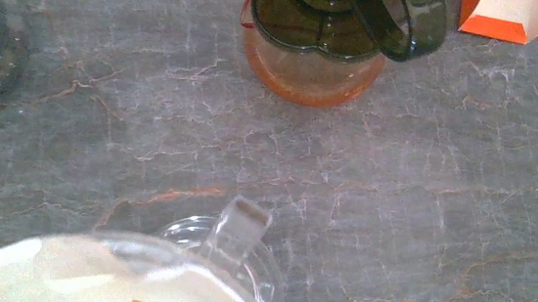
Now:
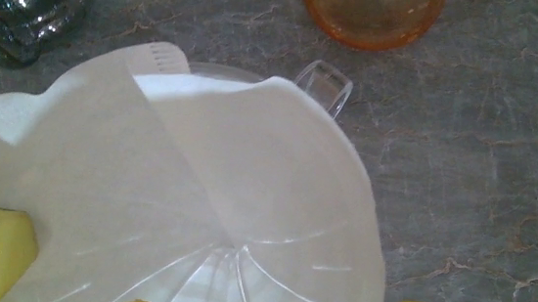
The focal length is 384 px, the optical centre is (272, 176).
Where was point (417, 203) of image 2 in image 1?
[368, 256]
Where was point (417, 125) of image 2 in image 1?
[365, 178]
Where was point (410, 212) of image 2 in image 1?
[362, 266]
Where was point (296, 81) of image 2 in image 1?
[244, 138]
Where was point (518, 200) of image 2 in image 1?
[465, 248]
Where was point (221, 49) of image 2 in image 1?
[166, 107]
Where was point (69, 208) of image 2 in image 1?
out of view
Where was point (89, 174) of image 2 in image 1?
out of view
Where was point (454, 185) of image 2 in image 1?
[403, 236]
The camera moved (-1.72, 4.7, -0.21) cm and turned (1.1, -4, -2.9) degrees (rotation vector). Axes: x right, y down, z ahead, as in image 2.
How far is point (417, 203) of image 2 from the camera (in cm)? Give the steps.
Same point in image 1: (368, 256)
Lens distortion: small
With the camera's turn undone = (368, 256) rotated by (-1.1, 4, 2.9) degrees = (393, 271)
Parallax in y = 271 − 203 = 68 px
Pixels from centre = 271 − 176 = 95 px
Depth = (focal length × move down − pixels from centre × move ahead) / parallax = (384 × 4.7 − 95 × (-0.21)) / 68 = (1804.8 − (-19.95)) / 68 = 1824.75 / 68 = 26.8 cm
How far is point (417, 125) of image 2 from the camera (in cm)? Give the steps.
Same point in image 1: (365, 178)
Lens distortion: small
With the camera's turn undone = (365, 178) rotated by (-1.1, 4, 2.9) degrees = (394, 191)
Parallax in y = 191 − 125 = 66 px
Pixels from centre = 191 − 176 = 15 px
Depth = (focal length × move down − pixels from centre × move ahead) / parallax = (384 × 4.7 − 15 × (-0.21)) / 66 = (1804.8 − (-3.15)) / 66 = 1807.95 / 66 = 27.4 cm
